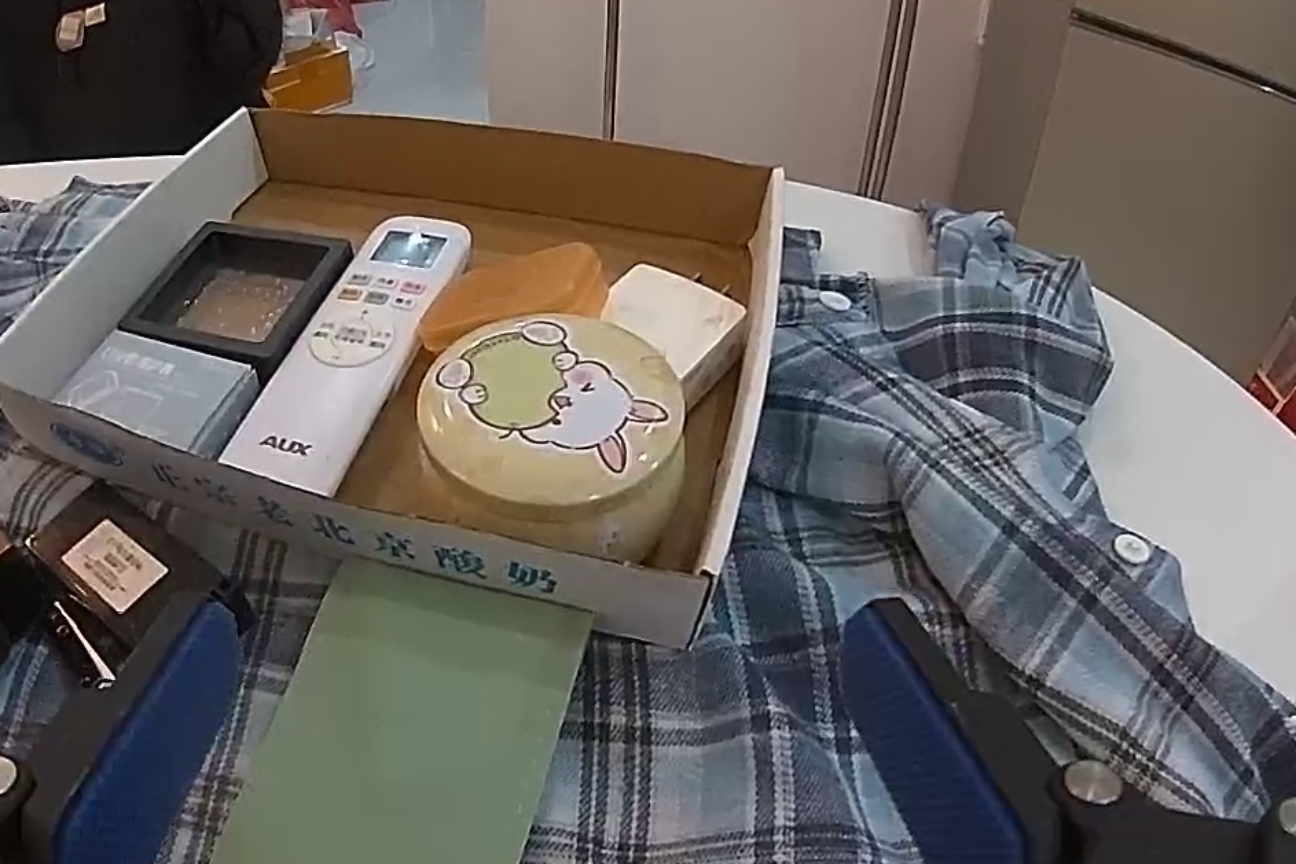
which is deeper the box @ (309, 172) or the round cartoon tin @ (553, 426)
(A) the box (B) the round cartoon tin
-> A
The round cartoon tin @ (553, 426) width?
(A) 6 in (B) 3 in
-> B
